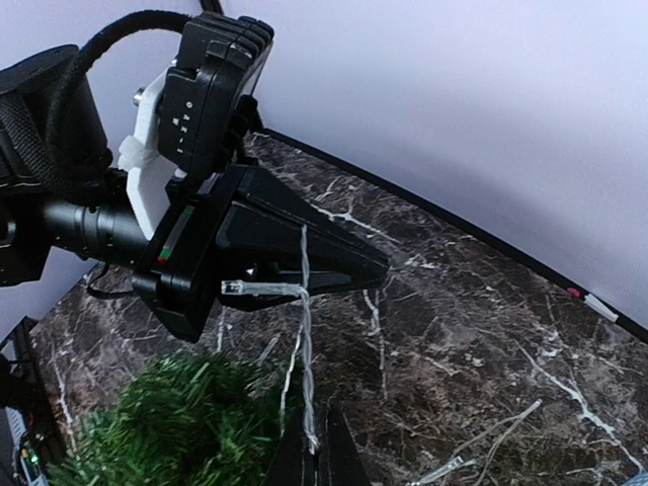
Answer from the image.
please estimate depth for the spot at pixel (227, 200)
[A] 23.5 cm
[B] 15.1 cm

[B] 15.1 cm

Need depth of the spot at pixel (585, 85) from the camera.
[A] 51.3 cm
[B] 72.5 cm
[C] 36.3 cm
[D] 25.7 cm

[D] 25.7 cm

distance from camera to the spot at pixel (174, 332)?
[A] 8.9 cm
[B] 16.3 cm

[B] 16.3 cm

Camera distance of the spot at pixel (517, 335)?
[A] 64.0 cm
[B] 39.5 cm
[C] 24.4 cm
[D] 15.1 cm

[B] 39.5 cm

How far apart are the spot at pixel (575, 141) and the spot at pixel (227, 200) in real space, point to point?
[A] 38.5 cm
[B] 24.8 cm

[A] 38.5 cm

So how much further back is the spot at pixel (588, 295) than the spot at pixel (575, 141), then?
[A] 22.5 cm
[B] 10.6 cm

[B] 10.6 cm

